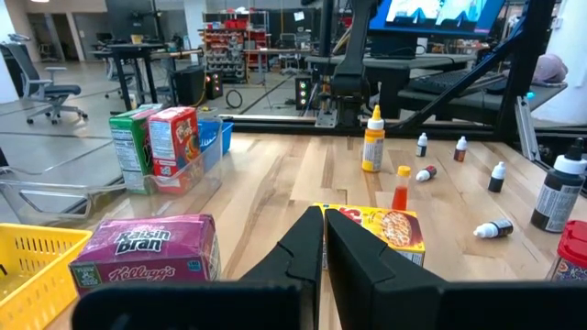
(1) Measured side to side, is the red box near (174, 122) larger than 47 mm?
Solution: yes
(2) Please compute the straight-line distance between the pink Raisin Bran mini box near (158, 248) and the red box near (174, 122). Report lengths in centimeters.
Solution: 30.8 cm
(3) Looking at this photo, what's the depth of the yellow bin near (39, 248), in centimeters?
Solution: 32.8 cm
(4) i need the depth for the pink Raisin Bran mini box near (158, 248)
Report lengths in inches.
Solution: 7.0 in
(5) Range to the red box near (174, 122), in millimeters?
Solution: 445 mm
